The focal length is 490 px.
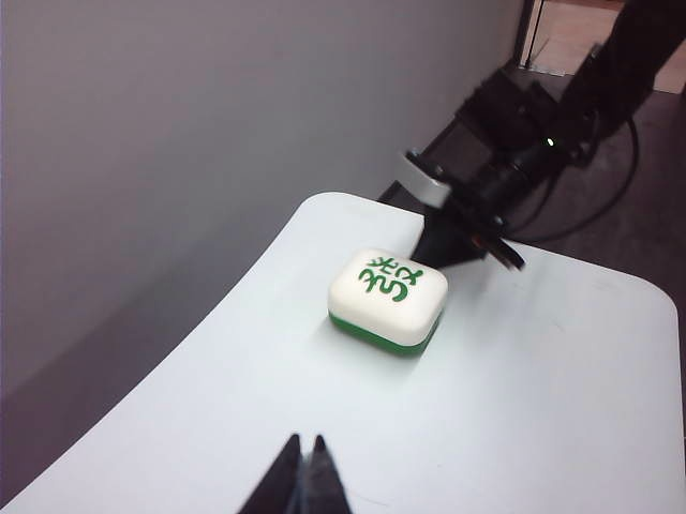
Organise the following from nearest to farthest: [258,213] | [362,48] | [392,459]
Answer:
[392,459] → [258,213] → [362,48]

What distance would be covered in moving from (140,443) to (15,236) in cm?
44.1

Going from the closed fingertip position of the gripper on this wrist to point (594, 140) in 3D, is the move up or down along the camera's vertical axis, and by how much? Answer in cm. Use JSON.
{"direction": "up", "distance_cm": 14.4}

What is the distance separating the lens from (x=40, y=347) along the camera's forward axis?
2.496 ft

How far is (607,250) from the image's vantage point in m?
1.726

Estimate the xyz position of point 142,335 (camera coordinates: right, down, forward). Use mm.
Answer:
(-408, 150, 948)

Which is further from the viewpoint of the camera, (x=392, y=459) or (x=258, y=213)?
(x=258, y=213)

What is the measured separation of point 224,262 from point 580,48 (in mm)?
2620

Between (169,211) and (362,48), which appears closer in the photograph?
(169,211)

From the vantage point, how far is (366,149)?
155.4 cm

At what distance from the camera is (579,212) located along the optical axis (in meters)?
1.888

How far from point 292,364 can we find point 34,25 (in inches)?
21.17

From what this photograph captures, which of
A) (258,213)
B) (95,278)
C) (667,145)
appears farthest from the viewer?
(667,145)

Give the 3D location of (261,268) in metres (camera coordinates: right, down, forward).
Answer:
(-0.106, 0.012, 0.566)

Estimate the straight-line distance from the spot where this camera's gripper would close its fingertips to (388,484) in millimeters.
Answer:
306

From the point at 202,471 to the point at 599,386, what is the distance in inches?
13.75

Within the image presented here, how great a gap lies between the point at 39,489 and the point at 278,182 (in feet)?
2.959

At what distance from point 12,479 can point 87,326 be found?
27.2cm

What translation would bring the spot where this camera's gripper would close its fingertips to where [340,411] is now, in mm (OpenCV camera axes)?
(-1, 94, 323)

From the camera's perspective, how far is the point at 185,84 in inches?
33.28

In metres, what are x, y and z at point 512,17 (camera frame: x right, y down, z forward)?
(0.842, -1.263, 2.564)

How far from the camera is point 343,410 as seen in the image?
41.9cm

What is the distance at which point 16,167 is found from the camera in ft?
2.097

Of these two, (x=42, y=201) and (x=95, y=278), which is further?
(x=95, y=278)

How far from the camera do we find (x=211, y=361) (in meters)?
0.457

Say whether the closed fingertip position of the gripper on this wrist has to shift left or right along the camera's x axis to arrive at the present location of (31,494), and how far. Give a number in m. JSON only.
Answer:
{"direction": "left", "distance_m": 0.225}

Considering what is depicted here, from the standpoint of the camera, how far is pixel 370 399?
0.427 m
